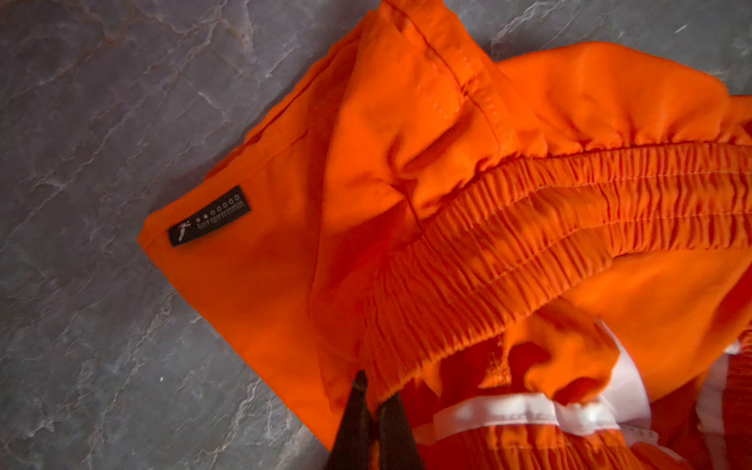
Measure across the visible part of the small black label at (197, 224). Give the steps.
True size ≈ 4.2 cm
Opposite edges: (170, 240), (245, 197)
Apparent size = √((245 − 170)² + (240 − 197)²) = 86 px
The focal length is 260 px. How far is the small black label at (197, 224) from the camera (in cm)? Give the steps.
Distance from the camera = focal length × true size ÷ apparent size = 260 × 4.2 ÷ 86 = 12.7 cm
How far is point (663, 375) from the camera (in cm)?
12.9
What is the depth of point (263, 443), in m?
0.161
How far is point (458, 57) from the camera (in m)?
0.101
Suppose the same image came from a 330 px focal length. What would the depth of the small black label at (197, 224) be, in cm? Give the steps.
Distance from the camera = focal length × true size ÷ apparent size = 330 × 4.2 ÷ 86 = 16.1 cm
